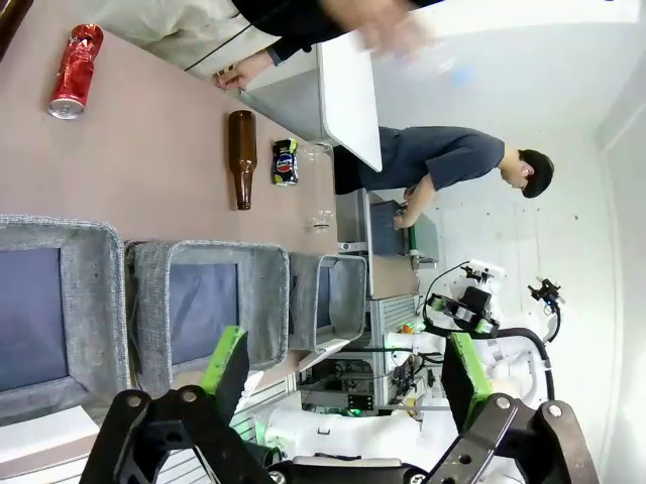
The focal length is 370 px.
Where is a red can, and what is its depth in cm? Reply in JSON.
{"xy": [71, 93], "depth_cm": 33.9}
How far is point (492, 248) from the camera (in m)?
3.169
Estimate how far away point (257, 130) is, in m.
0.780
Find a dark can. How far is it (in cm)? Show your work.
Location: (286, 161)
Edge pixels: (284, 140), (285, 185)
Size in pixels = √((285 − 284)² + (185 − 140)²) = 45 px
Actual size ≈ 10.3 cm
Distance = focal length × actual size / size in pixels = 370 × 10.3 / 45 = 84.7 cm
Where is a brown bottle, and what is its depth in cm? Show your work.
Location: (243, 160)
Edge pixels: (229, 159), (256, 159)
Size in pixels = 256 − 229 = 27 px
Actual size ≈ 5.2 cm
Distance = focal length × actual size / size in pixels = 370 × 5.2 / 27 = 71.3 cm
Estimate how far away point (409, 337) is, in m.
2.049
